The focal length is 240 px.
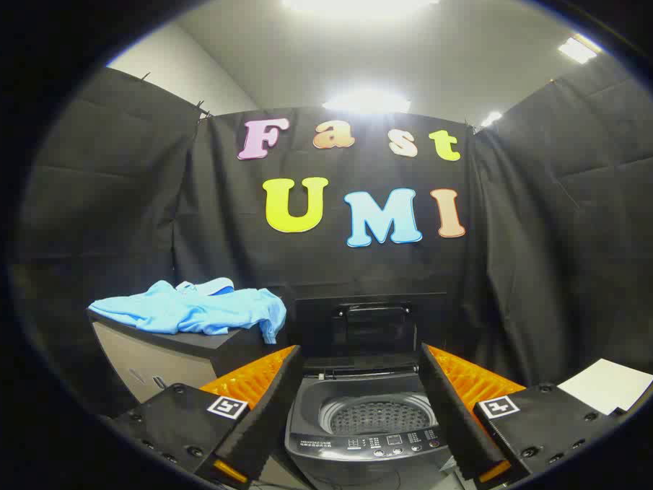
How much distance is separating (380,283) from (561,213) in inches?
36.20

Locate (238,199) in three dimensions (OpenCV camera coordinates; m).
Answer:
(-0.454, -0.265, 1.129)

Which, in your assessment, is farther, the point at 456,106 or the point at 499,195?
the point at 456,106

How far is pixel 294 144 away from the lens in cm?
120.9

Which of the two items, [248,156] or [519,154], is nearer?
[519,154]

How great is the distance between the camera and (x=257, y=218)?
1.136 meters

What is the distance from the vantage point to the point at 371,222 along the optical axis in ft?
3.575

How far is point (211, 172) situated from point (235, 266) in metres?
0.600

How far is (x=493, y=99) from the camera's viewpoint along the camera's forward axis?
5.791ft

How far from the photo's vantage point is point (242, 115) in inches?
47.84

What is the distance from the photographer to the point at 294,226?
1.129 m

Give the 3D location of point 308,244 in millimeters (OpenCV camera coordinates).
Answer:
(-86, -5, 1109)

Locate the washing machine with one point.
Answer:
(371, 427)

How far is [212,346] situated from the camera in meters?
0.256

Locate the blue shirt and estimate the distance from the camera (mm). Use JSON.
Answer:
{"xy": [194, 308], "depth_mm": 345}

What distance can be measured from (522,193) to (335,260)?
39.55 inches

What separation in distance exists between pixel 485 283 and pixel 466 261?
0.169 m

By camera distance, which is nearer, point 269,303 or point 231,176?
point 269,303

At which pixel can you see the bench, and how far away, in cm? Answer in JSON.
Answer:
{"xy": [187, 351], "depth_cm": 25.1}

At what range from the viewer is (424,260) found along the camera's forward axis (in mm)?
1059
